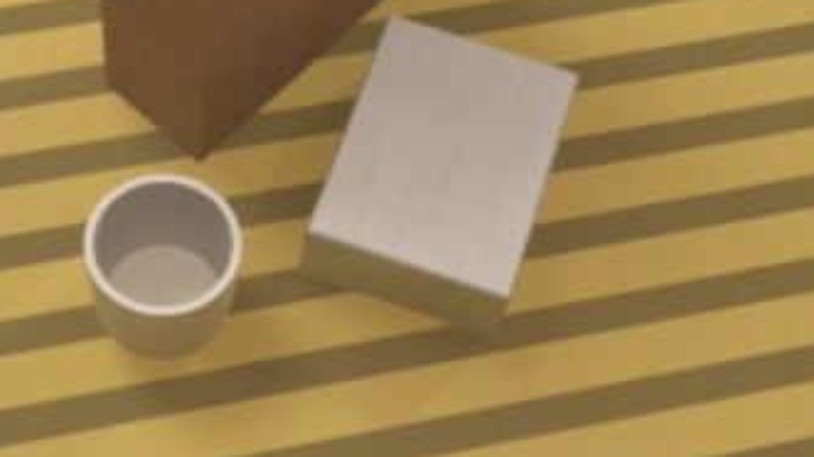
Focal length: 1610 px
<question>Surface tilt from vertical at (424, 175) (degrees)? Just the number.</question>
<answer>90</answer>
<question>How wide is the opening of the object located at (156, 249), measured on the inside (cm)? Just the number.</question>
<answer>3.6</answer>
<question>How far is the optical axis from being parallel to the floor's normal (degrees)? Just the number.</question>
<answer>28</answer>
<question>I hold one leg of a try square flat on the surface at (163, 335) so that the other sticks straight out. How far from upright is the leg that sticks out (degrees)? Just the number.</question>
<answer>87</answer>
